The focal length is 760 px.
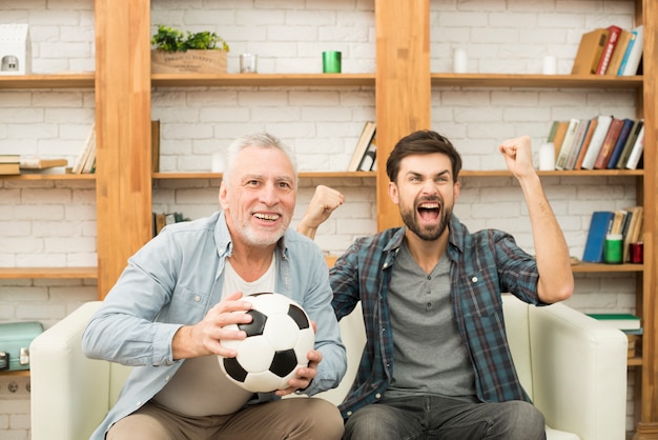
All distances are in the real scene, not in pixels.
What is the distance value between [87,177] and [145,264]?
1698mm

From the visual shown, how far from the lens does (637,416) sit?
3932mm

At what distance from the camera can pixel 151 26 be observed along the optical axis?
3.89 meters

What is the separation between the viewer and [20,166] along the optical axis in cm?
365

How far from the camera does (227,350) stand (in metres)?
1.75

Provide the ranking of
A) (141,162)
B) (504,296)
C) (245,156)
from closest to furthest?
(245,156)
(504,296)
(141,162)

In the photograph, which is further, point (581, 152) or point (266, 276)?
point (581, 152)

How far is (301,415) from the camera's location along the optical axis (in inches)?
80.5

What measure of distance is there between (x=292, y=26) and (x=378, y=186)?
0.98 meters

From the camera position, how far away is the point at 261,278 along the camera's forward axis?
219 centimetres

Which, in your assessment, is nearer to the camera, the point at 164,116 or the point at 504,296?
the point at 504,296

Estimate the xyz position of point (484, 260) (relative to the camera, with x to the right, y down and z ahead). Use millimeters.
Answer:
(515, 135, 2539)

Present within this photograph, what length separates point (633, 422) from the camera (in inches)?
157

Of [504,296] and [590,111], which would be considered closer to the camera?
[504,296]

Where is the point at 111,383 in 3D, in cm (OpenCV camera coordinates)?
(-73, 55, 256)

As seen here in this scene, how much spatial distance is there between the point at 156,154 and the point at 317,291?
1749 mm

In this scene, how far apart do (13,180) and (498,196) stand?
249 centimetres

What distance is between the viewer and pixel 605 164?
12.5 ft

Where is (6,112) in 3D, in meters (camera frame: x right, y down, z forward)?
(-1.63, -0.55, 3.87)

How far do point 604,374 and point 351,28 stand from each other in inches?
91.6

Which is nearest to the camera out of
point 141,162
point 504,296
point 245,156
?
point 245,156

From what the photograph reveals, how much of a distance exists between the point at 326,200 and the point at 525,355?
0.90 metres

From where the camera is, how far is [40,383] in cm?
212
